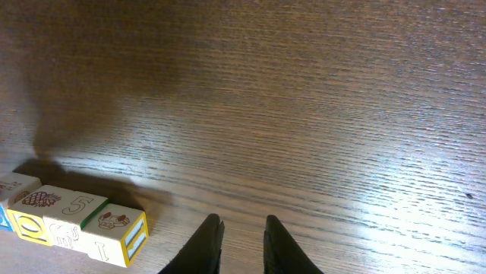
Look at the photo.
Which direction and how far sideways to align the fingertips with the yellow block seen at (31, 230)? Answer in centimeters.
left by 15.5 cm
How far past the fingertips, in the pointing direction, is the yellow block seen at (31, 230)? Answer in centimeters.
6.2 cm
